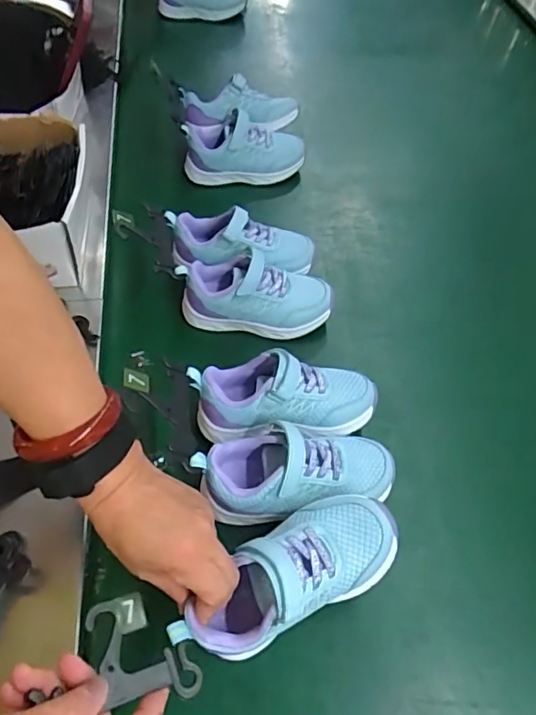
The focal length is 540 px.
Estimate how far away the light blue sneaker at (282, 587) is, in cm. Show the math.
Edge pixels: (171, 643), (391, 516)
Actual size parallel to the image plane ≈ 18.0 cm
Size in the image = √((391 − 171)² + (643 − 516)²) = 254 px
Distance from the camera = focal length × actual size ÷ size in the image = 540 × 18.0 ÷ 254 = 38.3 cm
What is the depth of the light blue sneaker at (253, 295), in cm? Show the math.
Edge pixels: (175, 272), (331, 292)
Actual size parallel to the image plane ≈ 16.7 cm
Size in the image = √((331 − 175)² + (292 − 272)²) = 157 px
Distance from the camera = focal length × actual size ÷ size in the image = 540 × 16.7 ÷ 157 = 57.4 cm
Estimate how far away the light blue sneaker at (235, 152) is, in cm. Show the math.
Edge pixels: (187, 148), (304, 146)
Actual size parallel to the image plane ≈ 15.7 cm
Size in the image = √((304 − 187)² + (148 − 146)²) = 117 px
Distance from the camera = focal length × actual size ÷ size in the image = 540 × 15.7 ÷ 117 = 72.5 cm
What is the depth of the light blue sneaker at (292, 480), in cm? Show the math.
Edge pixels: (200, 486), (390, 453)
Actual size parallel to the image plane ≈ 16.5 cm
Size in the image = √((390 − 200)² + (486 − 453)²) = 193 px
Distance from the camera = focal length × actual size ÷ size in the image = 540 × 16.5 ÷ 193 = 46.2 cm
